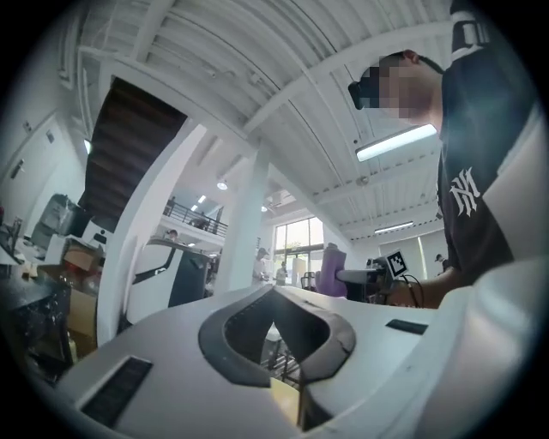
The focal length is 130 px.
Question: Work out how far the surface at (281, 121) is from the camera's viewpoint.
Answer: 135.5 cm

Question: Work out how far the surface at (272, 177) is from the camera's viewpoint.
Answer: 190.7 cm

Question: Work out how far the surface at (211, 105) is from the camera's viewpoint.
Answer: 101.4 cm

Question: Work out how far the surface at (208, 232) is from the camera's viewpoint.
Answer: 565.9 cm

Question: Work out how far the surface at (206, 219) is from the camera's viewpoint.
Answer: 601.4 cm

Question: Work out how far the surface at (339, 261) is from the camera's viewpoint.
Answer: 29.2 cm

